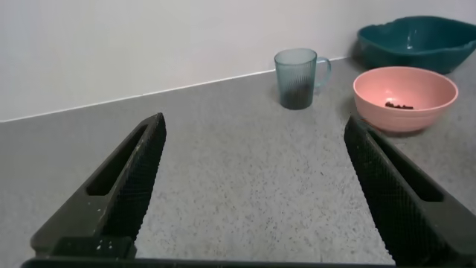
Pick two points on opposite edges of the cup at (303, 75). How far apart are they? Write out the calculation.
True size ≈ 12.4 cm
Edges: (300, 48), (308, 106)
Size in the image = sqrt((308 - 300)^2 + (106 - 48)^2) = 59 px
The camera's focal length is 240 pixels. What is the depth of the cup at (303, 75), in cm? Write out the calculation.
Depth = focal length * true size / size in the image = 240 * 12.4 / 59 = 50.4 cm
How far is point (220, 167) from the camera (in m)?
0.428
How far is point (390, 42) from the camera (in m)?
0.626
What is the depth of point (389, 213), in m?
0.084
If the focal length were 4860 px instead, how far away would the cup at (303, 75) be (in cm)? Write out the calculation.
Depth = focal length * true size / size in the image = 4860 * 12.4 / 59 = 1021.4 cm
